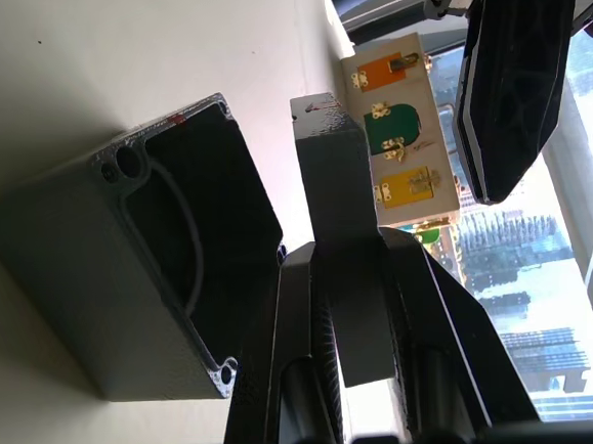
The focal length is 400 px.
Q1. Give the 3D distance separating the surface at [146, 357] and the surface at [89, 309]. Report lengths in meters.
A1. It's about 0.019 m.

Q2. How far does the surface at [377, 130] lie from the point of view of this shot in meters?
A2. 0.566 m, roughly.

Q3. Is the camera more than 0.2 m away from the surface at [372, 265]? (Y/N)
A3. N

